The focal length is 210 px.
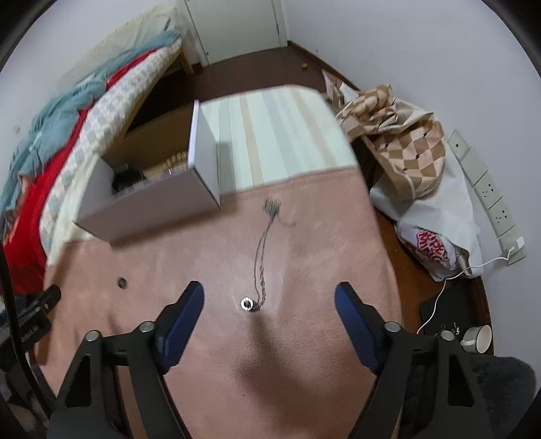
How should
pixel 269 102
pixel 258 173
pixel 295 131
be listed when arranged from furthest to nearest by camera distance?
pixel 269 102 > pixel 295 131 > pixel 258 173

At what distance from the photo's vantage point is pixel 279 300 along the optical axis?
0.560 feet

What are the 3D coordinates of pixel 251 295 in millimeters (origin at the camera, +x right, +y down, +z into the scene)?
(-16, 58, 176)

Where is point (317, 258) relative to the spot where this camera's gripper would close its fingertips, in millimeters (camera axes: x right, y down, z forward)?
(41, -10, 52)

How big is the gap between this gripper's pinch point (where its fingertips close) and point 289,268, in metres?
0.055

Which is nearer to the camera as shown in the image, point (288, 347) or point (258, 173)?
point (288, 347)

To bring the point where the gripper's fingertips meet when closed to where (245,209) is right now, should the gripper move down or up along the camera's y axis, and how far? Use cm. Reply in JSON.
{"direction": "up", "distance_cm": 5.7}

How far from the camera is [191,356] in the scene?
0.516 ft

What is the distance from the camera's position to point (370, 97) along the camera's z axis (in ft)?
1.566

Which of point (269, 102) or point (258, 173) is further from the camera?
point (269, 102)

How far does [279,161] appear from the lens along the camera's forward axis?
0.774 ft

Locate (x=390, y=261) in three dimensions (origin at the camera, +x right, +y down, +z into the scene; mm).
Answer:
(382, 102, 575)

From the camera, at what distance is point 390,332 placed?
0.210 feet

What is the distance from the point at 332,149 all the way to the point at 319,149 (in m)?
0.017

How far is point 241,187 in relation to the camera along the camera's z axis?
22.8 centimetres

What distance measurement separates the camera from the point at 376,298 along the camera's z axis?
6.18 inches

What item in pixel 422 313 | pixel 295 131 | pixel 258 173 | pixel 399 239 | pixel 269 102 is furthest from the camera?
pixel 399 239

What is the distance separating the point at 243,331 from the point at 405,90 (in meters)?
0.941

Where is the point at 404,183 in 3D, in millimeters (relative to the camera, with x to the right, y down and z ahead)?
(343, -115, 439)

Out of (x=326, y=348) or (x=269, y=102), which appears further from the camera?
(x=269, y=102)

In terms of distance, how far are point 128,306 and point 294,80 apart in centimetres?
150.1

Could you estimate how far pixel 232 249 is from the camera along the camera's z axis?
0.198 meters

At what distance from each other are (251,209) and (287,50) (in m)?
2.218

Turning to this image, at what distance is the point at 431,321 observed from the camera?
44.3cm

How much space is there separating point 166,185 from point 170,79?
2.395m

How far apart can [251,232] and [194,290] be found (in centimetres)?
11.3

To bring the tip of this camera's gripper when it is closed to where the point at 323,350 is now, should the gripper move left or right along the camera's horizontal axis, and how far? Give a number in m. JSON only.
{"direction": "right", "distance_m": 0.043}
